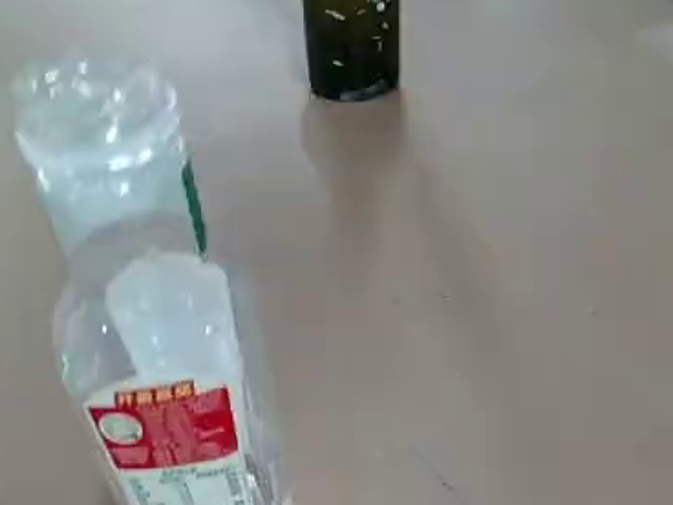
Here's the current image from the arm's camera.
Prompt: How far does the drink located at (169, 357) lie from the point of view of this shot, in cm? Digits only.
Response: 19.4

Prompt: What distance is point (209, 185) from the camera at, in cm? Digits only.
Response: 55.0

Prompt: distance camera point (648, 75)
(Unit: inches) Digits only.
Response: 26.0

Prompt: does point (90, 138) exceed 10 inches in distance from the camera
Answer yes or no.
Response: No.

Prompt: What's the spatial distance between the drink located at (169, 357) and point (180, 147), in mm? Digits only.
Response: 57

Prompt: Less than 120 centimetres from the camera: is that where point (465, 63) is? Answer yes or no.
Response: Yes.

